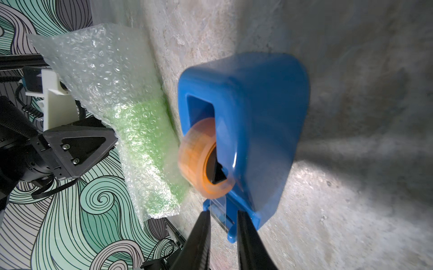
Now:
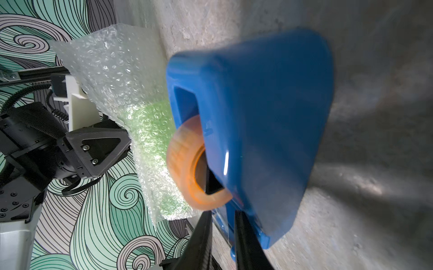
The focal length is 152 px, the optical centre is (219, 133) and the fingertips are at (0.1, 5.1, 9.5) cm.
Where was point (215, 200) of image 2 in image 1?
[220, 189]
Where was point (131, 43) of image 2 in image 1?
[120, 43]
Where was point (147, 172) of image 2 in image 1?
[133, 171]
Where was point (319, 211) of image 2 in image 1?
[296, 194]
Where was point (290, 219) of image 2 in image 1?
[275, 204]
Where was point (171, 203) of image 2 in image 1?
[159, 201]
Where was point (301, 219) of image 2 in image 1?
[282, 203]
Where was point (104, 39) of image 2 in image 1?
[92, 37]
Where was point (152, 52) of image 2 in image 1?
[141, 52]
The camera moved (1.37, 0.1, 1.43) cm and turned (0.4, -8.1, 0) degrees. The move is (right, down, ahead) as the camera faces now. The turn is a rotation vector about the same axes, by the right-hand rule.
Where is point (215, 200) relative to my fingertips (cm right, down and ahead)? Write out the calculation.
Match in image 1: (220, 189)
Lens distortion: small
Without the rotation = (220, 189) rotated by (-0.4, 8.1, 0) degrees = (242, 191)
Shift in x = 242 − 215 = 27 px
Pixels from centre = 242 − 219 = 23 px
Depth = (focal length × move right − pixels from centre × move ahead) ÷ shift = (152 × 1.37 − 23 × 1.43) ÷ 27 = (208.24 − 32.89) ÷ 27 = 175.35 ÷ 27 = 6.5 cm
Right of the camera ≈ -0.2 cm
Down from the camera ≈ 2.7 cm
Offset = (right, down, depth) − fingertips = (-0.2, 2.7, 6.5) − (0.1, 5.1, 9.5) = (-0.3, -2.4, -3.0) cm
Between the fingers? no
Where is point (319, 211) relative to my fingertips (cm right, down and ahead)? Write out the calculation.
Match in image 1: (296, 194)
Lens distortion: small
Without the rotation = (296, 194) rotated by (-0.4, 8.1, 0) degrees = (326, 201)
Shift in y = 201 − 211 = -10 px
Pixels from centre = 201 − 133 = 68 px
Depth = (focal length × move down − pixels from centre × move ahead) ÷ shift = (152 × 0.1 − 68 × 1.43) ÷ (-10) = (15.2 − 97.24) ÷ (-10) = -82.04 ÷ (-10) = 8.2 cm
Right of the camera ≈ 5.4 cm
Down from the camera ≈ 3.9 cm
Offset = (right, down, depth) − fingertips = (5.4, 3.9, 8.2) − (0.1, 5.1, 9.5) = (5.3, -1.2, -1.3) cm
Between the fingers? no
